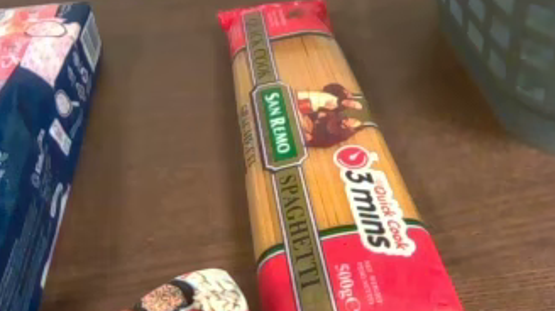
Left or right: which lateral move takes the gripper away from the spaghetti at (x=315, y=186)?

left

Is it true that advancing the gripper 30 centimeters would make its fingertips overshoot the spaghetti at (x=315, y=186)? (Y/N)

Y

